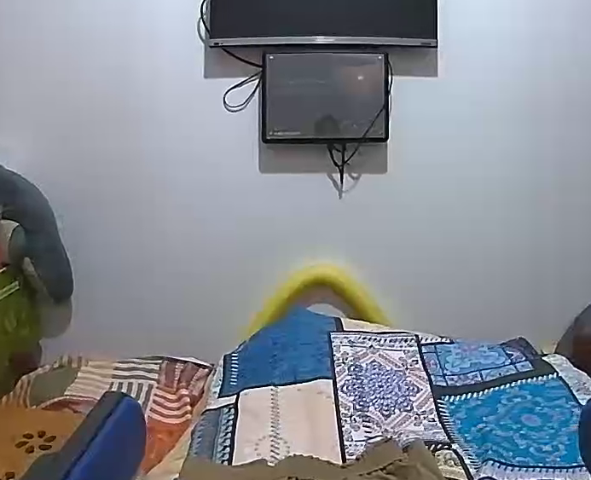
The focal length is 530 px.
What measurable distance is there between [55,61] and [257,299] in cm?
111.1

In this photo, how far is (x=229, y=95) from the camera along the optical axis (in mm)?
1668

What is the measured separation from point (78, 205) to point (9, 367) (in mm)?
598

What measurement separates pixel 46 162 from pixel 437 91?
54.15 inches

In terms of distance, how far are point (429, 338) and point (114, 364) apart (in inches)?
28.69

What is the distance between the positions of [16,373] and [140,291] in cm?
52.8

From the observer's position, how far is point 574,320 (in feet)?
5.750

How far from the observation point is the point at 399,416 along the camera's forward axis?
0.807 meters

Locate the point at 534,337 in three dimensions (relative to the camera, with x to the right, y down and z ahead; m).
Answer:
(0.894, 0.370, 1.804)

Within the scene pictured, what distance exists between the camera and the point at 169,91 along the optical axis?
1665 millimetres

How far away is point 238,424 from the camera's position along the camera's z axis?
2.668 ft

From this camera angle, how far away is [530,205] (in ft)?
5.643

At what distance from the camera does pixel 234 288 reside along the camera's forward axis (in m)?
1.765

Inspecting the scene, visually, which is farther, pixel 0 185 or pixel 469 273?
pixel 469 273

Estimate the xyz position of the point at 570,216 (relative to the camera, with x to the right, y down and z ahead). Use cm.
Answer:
(100.3, -9.1, 172.6)

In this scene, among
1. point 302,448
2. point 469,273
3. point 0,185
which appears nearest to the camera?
point 302,448

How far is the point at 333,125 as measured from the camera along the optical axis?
1613 mm

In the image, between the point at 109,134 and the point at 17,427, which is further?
the point at 109,134

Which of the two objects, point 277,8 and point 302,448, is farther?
point 277,8

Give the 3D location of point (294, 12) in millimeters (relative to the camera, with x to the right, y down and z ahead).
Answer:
(-18, -723, 1558)

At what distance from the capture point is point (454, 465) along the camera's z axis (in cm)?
62.3

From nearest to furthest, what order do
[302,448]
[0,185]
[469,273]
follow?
[302,448]
[0,185]
[469,273]

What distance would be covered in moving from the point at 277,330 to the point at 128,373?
1.270 feet
